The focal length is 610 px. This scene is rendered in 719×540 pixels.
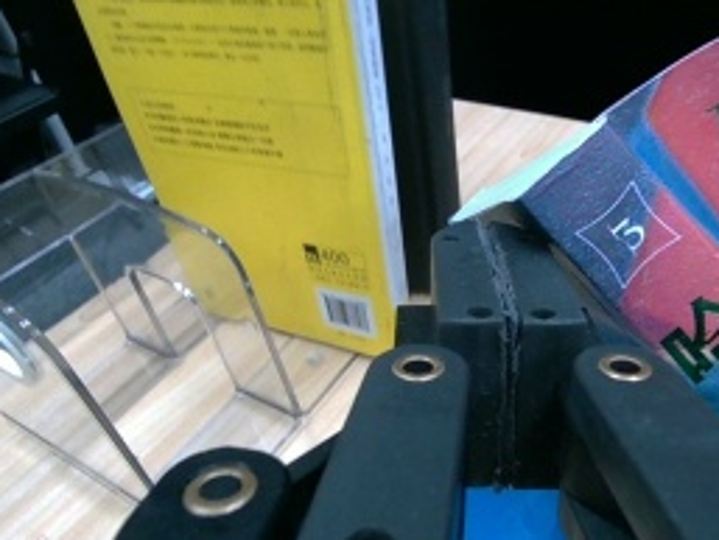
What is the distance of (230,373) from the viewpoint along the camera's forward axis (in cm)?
34.4

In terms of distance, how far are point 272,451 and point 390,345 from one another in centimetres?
8.3

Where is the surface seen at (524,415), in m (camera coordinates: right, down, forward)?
(0.025, 0.022, 0.087)

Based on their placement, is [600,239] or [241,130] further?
[241,130]

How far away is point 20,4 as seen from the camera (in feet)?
5.659

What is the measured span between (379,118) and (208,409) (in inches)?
7.47

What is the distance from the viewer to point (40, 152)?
2.024m

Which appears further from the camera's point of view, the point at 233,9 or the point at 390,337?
the point at 390,337

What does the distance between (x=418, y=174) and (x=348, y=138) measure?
0.242 ft

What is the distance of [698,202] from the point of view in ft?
0.389

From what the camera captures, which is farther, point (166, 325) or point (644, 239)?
point (166, 325)

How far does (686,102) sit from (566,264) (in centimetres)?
4.1

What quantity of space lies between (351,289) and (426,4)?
145 mm

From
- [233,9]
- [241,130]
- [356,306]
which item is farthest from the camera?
[356,306]

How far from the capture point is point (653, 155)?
104mm

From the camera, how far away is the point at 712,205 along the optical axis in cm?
11.9

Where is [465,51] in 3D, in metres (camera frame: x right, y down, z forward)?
(0.227, -0.462, 1.281)

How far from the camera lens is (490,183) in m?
0.484

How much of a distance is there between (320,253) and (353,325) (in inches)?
1.94

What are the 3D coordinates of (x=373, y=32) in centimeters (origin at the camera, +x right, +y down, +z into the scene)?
(0.6, -9.4, 24.5)

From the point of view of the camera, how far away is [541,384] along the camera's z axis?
3.37 inches

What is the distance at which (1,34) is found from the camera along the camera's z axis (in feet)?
5.560

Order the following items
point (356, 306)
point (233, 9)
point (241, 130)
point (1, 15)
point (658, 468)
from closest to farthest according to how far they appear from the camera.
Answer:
point (658, 468), point (233, 9), point (241, 130), point (356, 306), point (1, 15)
